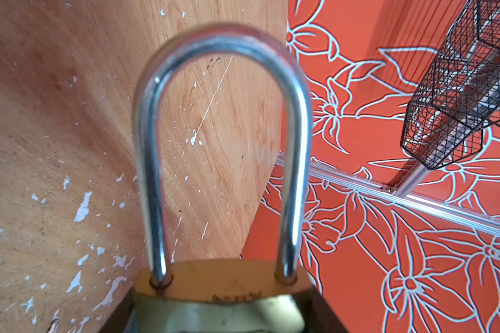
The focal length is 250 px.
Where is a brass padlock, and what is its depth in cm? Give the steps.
Pixel: (220, 319)
Opposite edges: (142, 205), (303, 206)
Size in the image = sqrt((303 - 142)**2 + (206 - 205)**2) = 161 px
Real size ~ 4.6 cm
Depth = focal length * real size / size in the image = 250 * 4.6 / 161 = 7.1 cm
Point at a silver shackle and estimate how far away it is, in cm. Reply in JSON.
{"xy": [217, 37], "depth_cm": 5.7}
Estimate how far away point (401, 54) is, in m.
0.509
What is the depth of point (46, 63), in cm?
12.6
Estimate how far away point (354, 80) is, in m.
0.597
